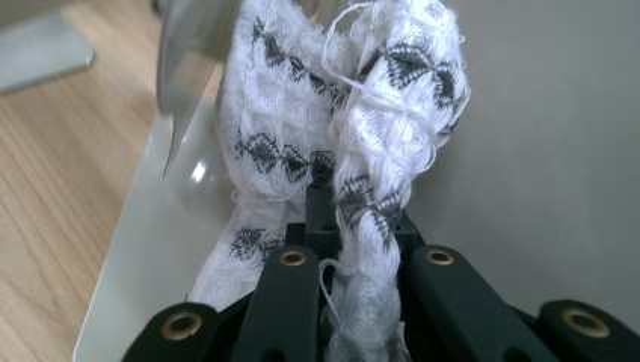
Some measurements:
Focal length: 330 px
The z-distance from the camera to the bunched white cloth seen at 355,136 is 8 centimetres.
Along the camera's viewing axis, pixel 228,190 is 16 centimetres out.
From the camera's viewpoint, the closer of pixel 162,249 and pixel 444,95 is pixel 444,95.
